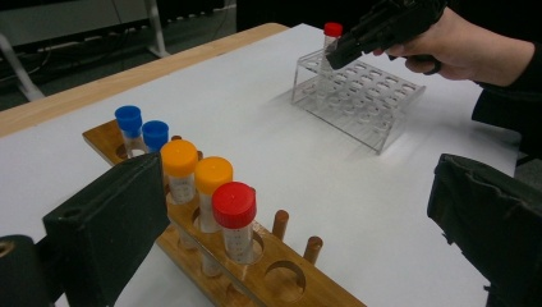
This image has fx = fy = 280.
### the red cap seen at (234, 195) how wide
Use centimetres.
That'd be about 2.0 cm.

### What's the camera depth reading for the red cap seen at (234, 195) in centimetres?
Depth: 13.4 cm.

